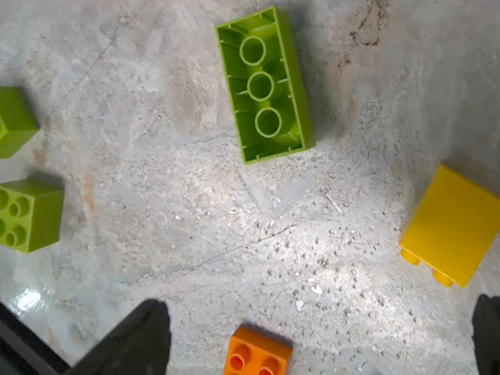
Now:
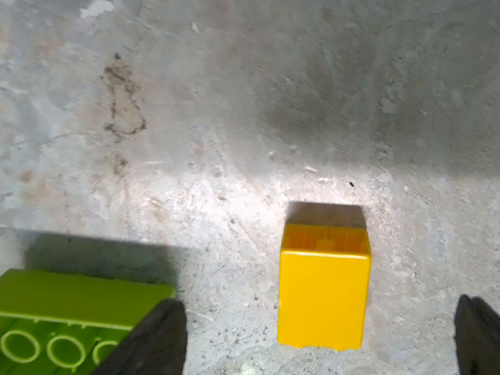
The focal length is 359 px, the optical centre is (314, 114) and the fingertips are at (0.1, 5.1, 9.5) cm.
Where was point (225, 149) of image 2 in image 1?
[423, 84]
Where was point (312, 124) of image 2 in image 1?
[497, 95]
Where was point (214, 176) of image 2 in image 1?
[404, 101]
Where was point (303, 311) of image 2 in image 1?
[434, 227]
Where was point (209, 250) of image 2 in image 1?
[370, 154]
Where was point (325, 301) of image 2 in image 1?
[455, 227]
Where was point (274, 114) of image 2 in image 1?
[472, 75]
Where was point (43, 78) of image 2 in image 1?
out of view
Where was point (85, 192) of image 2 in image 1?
[310, 70]
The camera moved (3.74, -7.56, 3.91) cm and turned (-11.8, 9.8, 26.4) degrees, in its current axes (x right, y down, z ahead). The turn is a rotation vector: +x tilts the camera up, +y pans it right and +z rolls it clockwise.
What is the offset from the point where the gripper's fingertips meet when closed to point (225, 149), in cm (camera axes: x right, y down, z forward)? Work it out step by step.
Same point in image 1: (423, 84)
Lens distortion: small
Without the rotation = (423, 84) rotated by (11.8, -9.8, -26.4) degrees = (322, -21)
Parallax in y = -21 - 149 = -170 px
Pixels from centre = -21 - 114 = -135 px
Depth = (focal length × move down - pixels from centre × move ahead) / parallax = (359 × (-7.56) - (-135) × 3.91) / (-170) = (-2714.04 - (-527.85)) / (-170) = -2186.19 / (-170) = 12.9 cm
Right of the camera = (x - centre x) × depth / focal length = (225 - 314) × 12.9 / 359 = -3.2 cm
Down from the camera = (y - centre y) × depth / focal length = (149 - 114) × 12.9 / 359 = 1.3 cm
From the fingertips = (right, down, depth) - fingertips = (-3.2, 1.3, 12.9) - (0.1, 5.1, 9.5) = (-3.3, -3.8, 3.4) cm
If I closed now, would that point be between the fingertips? no
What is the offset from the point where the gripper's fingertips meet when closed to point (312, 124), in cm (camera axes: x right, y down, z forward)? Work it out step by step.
Same point in image 1: (497, 95)
Lens distortion: small
Without the rotation = (497, 95) rotated by (11.8, -9.8, -26.4) degrees = (391, -41)
Parallax in y = -41 - 124 = -165 px
Pixels from centre = -41 - 114 = -155 px
Depth = (focal length × move down - pixels from centre × move ahead) / parallax = (359 × (-7.56) - (-155) × 3.91) / (-165) = (-2714.04 - (-606.05)) / (-165) = -2107.99 / (-165) = 12.8 cm
Right of the camera = (x - centre x) × depth / focal length = (312 - 314) × 12.8 / 359 = -0.1 cm
Down from the camera = (y - centre y) × depth / focal length = (124 - 114) × 12.8 / 359 = 0.4 cm
From the fingertips = (right, down, depth) - fingertips = (-0.1, 0.4, 12.8) - (0.1, 5.1, 9.5) = (-0.2, -4.7, 3.3) cm
If I closed now, would that point be between the fingertips? no
